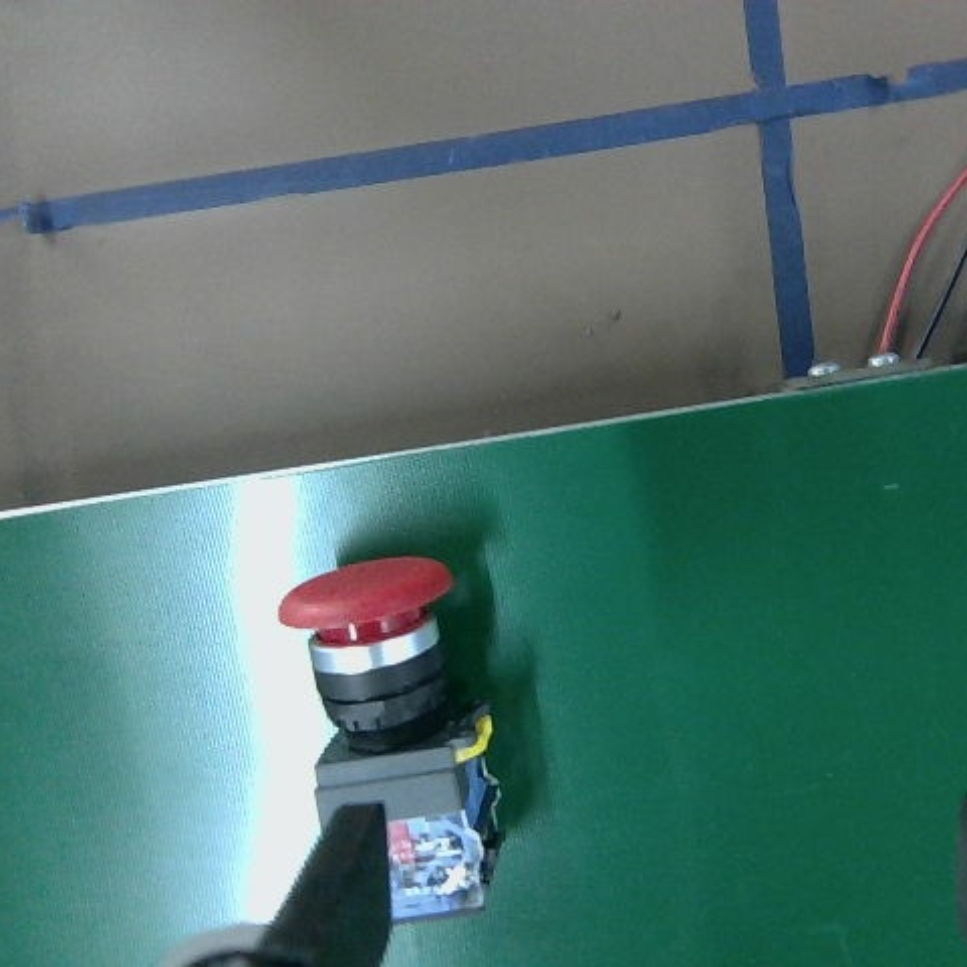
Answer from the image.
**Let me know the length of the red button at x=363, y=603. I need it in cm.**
Roughly 3.9 centimeters at its longest.

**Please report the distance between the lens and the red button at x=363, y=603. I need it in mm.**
It's roughly 208 millimeters from the lens.

